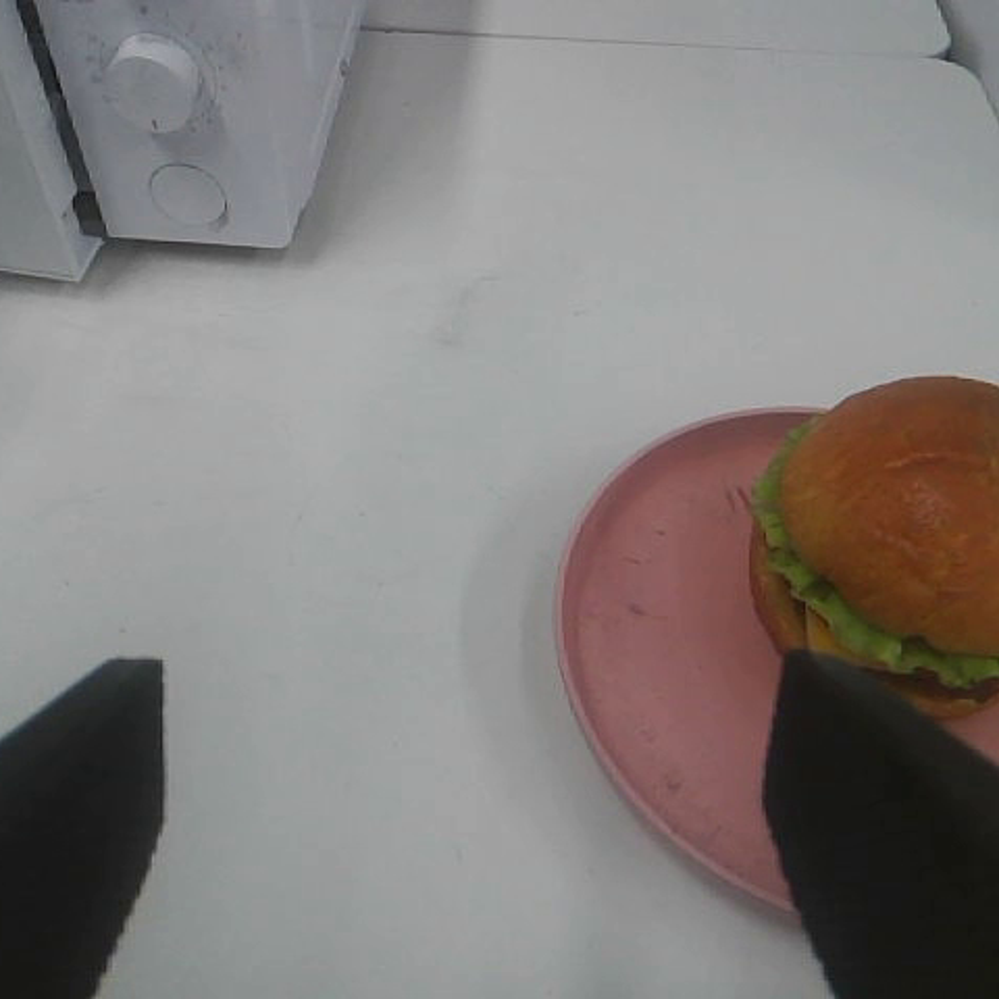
**How much reach is still needed along the approach axis to get level with the burger seen at (937, 538), in m?**
Roughly 0.167 meters

**How big is the sideways gap from the hand to the microwave seen at (198, 105), and which way, in m?**
Left: 0.110 meters

**Quick one: depth of the microwave seen at (198, 105), in m?**
Roughly 0.457 meters

**quick check: the burger seen at (937, 538) left or right of the tool tip**
Right

**Is the pink plate seen at (667, 646) found on the right side of the jaws from the camera's view?**
Yes

